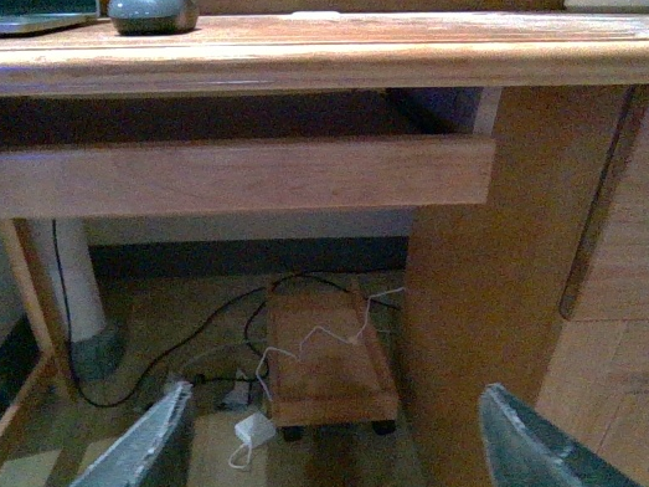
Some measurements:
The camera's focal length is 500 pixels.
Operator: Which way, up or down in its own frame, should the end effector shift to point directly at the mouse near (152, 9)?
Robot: Up
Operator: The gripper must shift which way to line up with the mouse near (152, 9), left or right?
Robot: Left
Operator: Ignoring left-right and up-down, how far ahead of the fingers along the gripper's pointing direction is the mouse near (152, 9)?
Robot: About 34.0 cm
